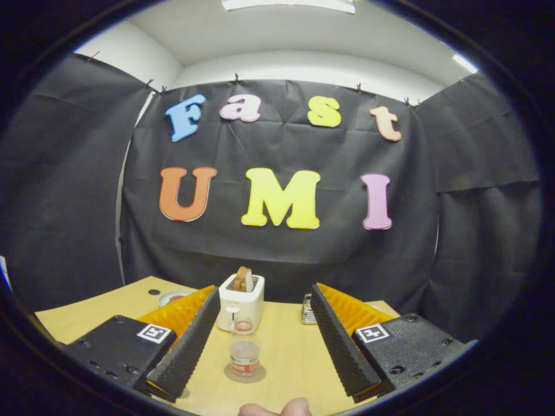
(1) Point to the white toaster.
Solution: (240, 309)
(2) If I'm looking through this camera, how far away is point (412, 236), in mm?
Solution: around 766 mm
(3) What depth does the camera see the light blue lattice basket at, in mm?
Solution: not in frame
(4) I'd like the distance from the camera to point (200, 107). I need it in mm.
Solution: around 1013 mm
